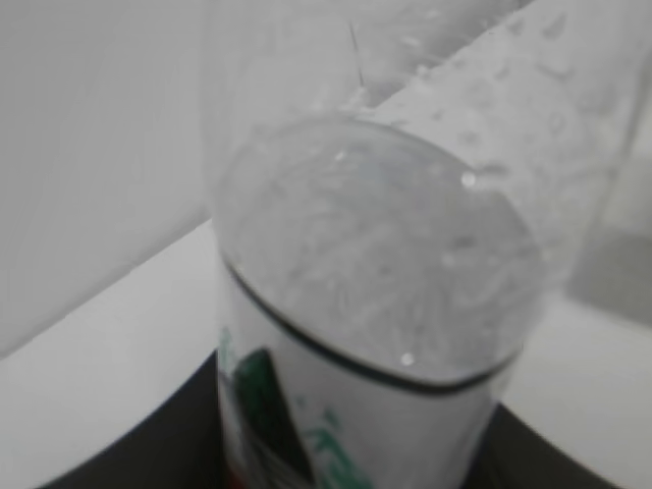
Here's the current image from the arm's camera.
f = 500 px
Question: depth from camera for the surface at (24, 151)
(Unit: centimeters) Return JSON.
Answer: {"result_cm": 28.8}

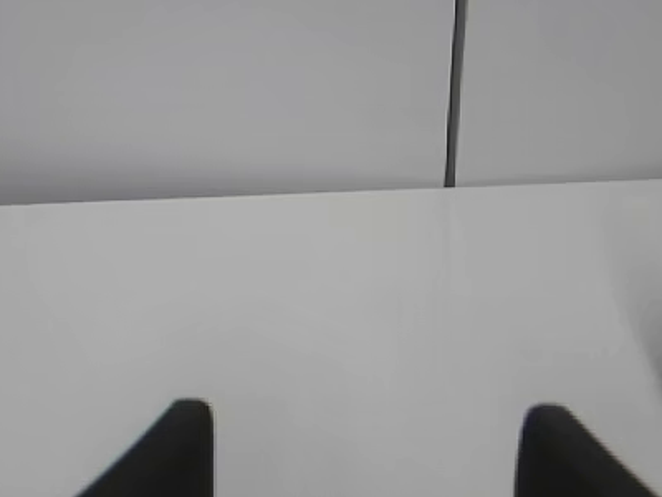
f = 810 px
Question: depth from camera for the surface at (388, 320)
(Unit: centimeters) Return JSON.
Answer: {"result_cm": 49.3}

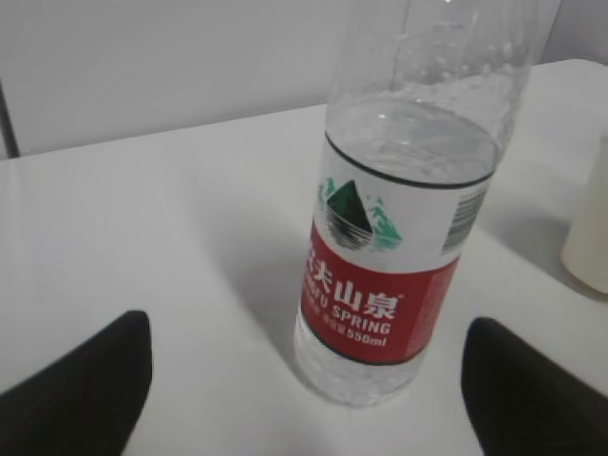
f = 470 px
Question: depth from camera for the surface at (389, 157)
(Unit: centimeters) Return JSON.
Answer: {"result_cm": 14.2}

